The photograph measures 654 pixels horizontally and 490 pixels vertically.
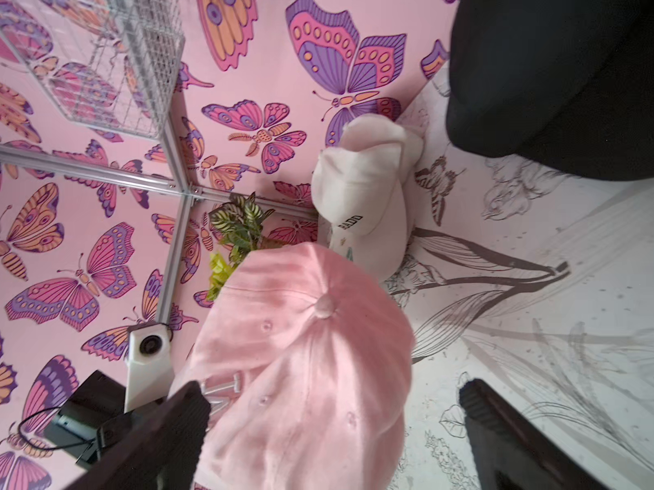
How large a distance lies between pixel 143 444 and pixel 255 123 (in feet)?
1.868

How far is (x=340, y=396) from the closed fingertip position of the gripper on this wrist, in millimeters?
67

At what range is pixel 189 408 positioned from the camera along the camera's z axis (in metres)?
0.087

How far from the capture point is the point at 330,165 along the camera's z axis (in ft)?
1.197

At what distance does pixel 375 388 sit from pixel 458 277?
0.603 ft

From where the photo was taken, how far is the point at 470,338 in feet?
0.875

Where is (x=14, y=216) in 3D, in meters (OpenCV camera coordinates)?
(-0.767, -0.066, 0.690)

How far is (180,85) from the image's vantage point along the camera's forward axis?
0.482 m

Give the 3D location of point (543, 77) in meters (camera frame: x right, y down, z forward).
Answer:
(0.151, -0.109, 0.187)

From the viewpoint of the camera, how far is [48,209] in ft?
2.343

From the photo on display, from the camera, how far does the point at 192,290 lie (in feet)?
2.543

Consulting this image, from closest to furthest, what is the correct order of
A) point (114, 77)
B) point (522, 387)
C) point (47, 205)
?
point (522, 387), point (114, 77), point (47, 205)

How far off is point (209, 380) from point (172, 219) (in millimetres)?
720

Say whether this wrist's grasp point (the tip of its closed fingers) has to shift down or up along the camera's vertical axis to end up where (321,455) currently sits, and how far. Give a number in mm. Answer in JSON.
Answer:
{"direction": "down", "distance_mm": 59}

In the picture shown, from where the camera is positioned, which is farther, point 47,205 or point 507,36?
point 47,205

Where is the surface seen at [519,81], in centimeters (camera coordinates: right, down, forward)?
(14.0, -11.1, 19.5)

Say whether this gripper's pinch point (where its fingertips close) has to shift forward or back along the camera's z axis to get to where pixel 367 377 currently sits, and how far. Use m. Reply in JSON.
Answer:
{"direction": "forward", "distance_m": 0.057}

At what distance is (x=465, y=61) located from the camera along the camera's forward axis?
0.215 m

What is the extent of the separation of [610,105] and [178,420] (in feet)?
0.871

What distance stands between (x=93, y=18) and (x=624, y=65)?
58.3 cm

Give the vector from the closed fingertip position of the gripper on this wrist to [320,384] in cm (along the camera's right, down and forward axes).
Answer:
(-0.6, 2.5, 6.3)

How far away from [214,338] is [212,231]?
0.686 meters

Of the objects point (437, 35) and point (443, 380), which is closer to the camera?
point (443, 380)

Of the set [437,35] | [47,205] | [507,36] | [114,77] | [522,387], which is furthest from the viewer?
[47,205]

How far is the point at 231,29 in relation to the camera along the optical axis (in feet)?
1.249

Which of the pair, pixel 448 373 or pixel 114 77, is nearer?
pixel 448 373

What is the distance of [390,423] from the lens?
0.509 ft
